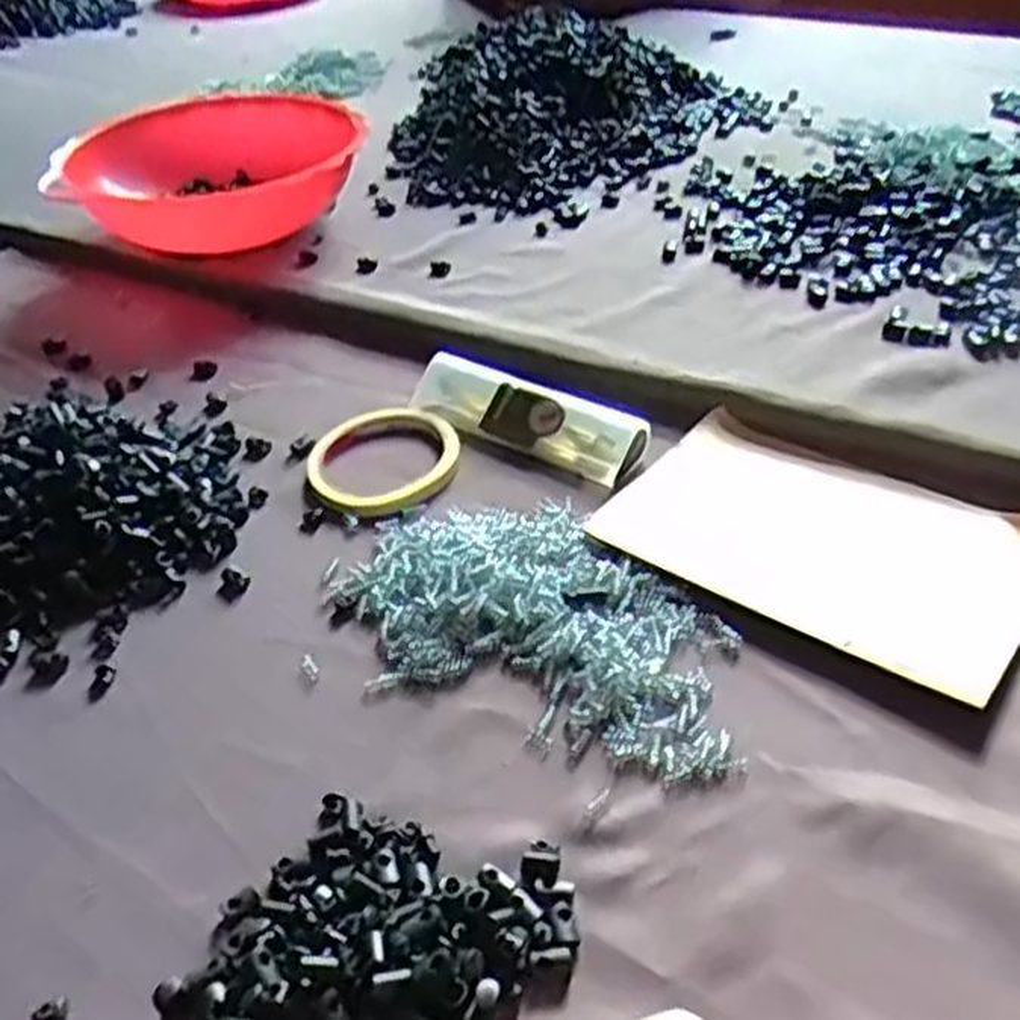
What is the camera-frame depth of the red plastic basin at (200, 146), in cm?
84.6
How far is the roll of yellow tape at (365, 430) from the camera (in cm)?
59.1
